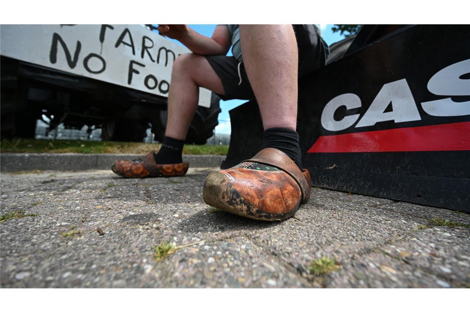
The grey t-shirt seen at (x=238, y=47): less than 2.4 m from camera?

yes

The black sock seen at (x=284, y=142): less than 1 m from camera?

yes

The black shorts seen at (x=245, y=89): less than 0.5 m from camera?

no

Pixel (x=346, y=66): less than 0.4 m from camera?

no

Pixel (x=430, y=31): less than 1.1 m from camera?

yes

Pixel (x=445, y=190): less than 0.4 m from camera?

no

